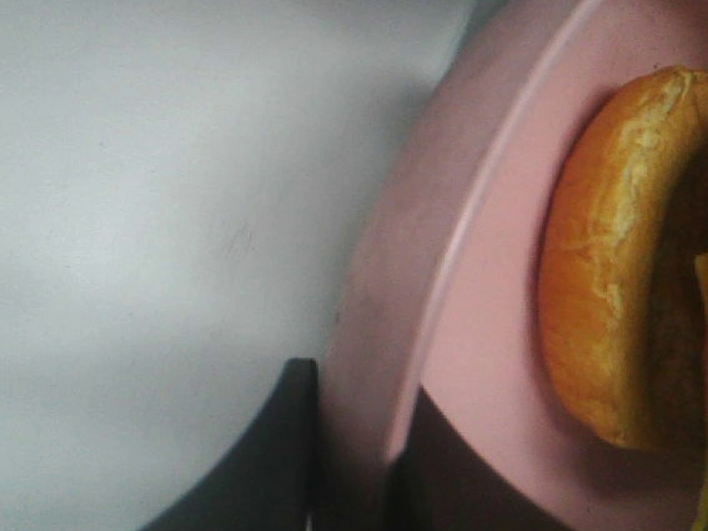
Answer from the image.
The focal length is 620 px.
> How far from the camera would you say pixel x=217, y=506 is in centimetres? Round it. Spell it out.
Seven centimetres.
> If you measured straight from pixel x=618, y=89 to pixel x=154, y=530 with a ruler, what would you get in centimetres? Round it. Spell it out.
Thirteen centimetres.
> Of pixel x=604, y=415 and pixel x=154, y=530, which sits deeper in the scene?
Pixel x=604, y=415.
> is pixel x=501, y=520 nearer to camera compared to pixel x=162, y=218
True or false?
True.
